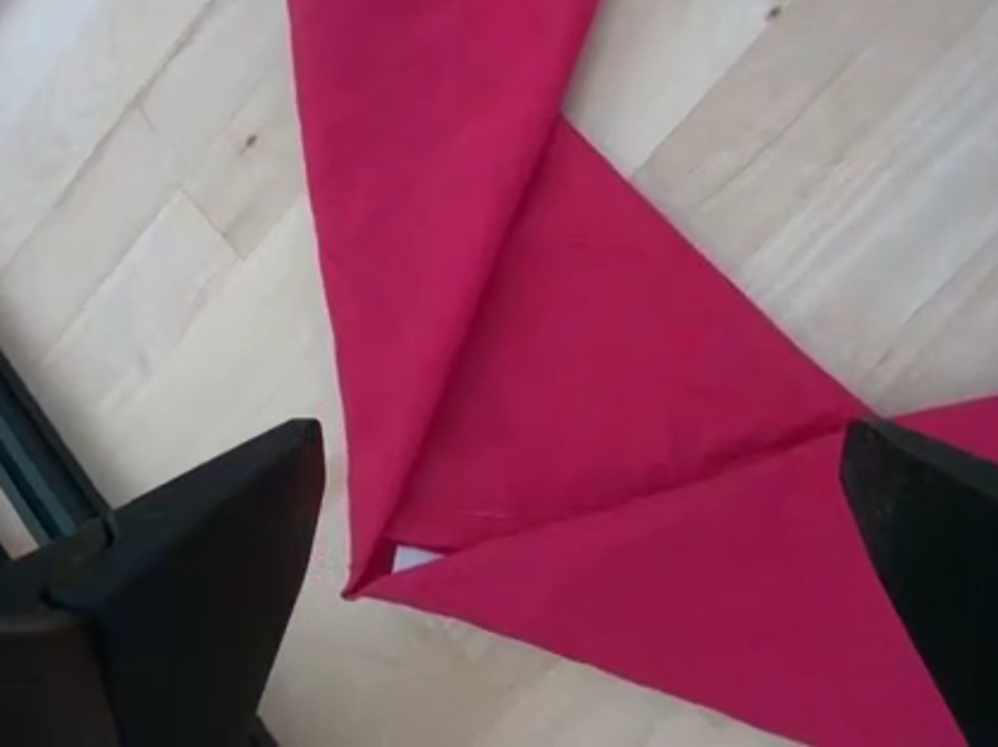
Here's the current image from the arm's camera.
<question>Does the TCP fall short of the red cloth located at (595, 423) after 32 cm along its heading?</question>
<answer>No</answer>
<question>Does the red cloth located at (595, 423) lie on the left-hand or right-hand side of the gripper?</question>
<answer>My answer: right.</answer>
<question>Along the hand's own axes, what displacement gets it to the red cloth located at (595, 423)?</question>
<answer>Shift 1.4 cm to the right, 6.0 cm down and 12.8 cm forward.</answer>
